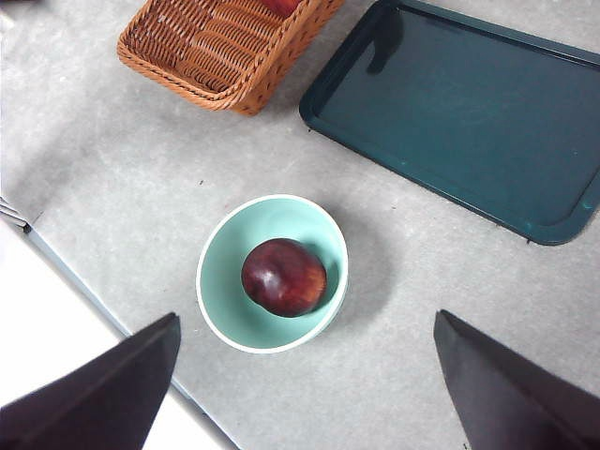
1. Roughly how far is the plum @ (x=283, y=276) from the teal bowl @ (x=217, y=296) in the actual scene?
A: 9.7 centimetres B: 4.5 centimetres C: 6.6 centimetres
C
2. Is the plum small enough across to fit a 3 centimetres opening?
A: Yes B: No
B
3. Need depth of the teal bowl from the camera.
A: 33.7 centimetres B: 63.6 centimetres C: 17.8 centimetres D: 120.2 centimetres
A
